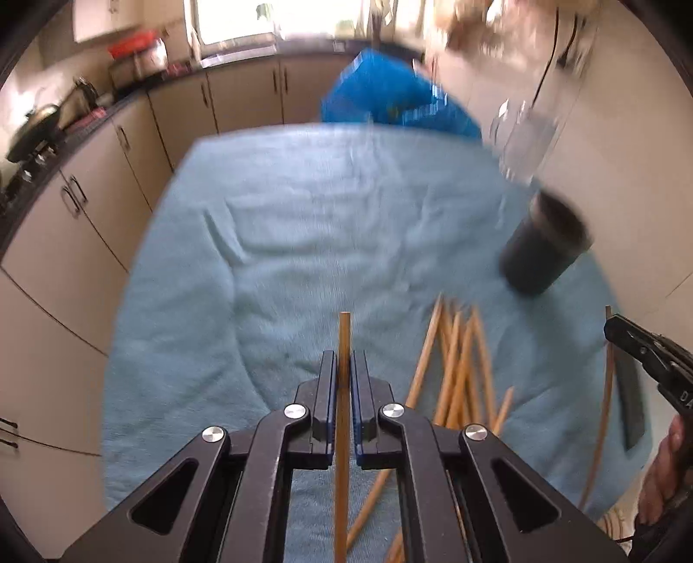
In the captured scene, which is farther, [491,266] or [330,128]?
[330,128]

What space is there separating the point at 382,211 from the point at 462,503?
303mm

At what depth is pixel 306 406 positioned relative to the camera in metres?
0.082

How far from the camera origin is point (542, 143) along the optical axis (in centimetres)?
33.2

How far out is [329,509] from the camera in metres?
0.144

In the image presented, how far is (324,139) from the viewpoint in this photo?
0.408 meters

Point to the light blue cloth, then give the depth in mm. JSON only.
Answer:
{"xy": [302, 242], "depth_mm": 276}

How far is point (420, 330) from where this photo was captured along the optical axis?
230 millimetres

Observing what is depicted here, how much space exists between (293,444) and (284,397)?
12.9 cm

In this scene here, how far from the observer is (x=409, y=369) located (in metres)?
0.210

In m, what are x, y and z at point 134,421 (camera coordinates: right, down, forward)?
(-0.183, 0.114, 0.156)

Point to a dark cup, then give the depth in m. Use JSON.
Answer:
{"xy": [543, 249], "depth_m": 0.210}

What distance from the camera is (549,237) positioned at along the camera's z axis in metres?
0.196

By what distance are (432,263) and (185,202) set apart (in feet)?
1.068

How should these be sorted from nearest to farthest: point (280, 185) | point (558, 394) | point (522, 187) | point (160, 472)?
point (160, 472)
point (558, 394)
point (280, 185)
point (522, 187)

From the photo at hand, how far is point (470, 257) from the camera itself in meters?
0.284

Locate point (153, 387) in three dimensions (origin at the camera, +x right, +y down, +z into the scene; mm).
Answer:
(-166, 85, 177)

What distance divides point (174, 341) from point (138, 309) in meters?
0.065

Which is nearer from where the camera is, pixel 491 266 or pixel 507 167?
pixel 491 266
